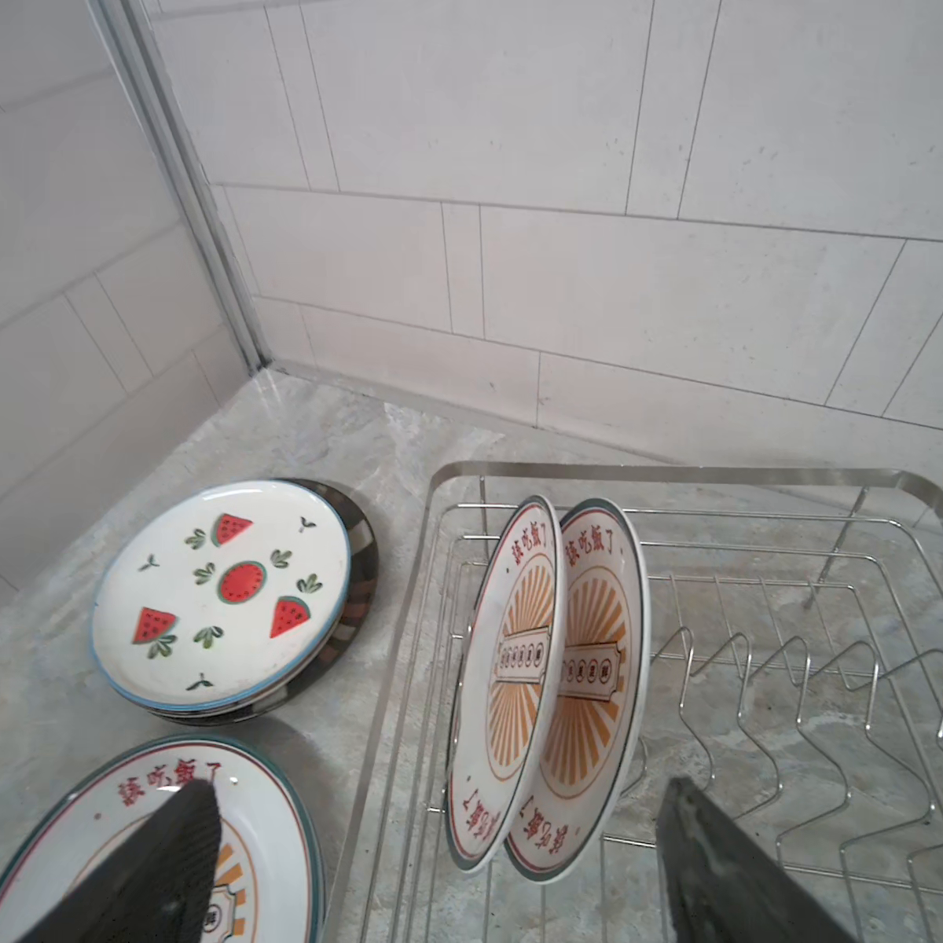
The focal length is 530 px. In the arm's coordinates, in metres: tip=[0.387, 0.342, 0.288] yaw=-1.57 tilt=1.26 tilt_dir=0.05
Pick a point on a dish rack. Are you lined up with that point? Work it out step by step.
Dish rack: pixel (857, 698)
Where the gripper would land if lowered straight down: below the picture
Error right in the picture ≈ 0.253 m
Error up in the picture ≈ 0.129 m
Picture right, in the arm's axes = (cos(yaw), sin(yaw)) = (cos(-1.57), sin(-1.57)) = (0.001, -1.000)
Picture up, in the arm's axes = (-sin(yaw), cos(yaw)) = (1.000, 0.001)
Move = error right * picture right + error up * picture up = 0.253 * (0.001, -1.000) + 0.129 * (1.000, 0.001) = (0.129, -0.253) m
Goal = tip + move = (0.387, 0.342) + (0.129, -0.253) = (0.516, 0.089) m
Distance to move = sqrt(0.129^2 + (-0.253)^2) = 0.284 m
Lined up (within 0.02 m)? 0.284 >= 0.02, so no
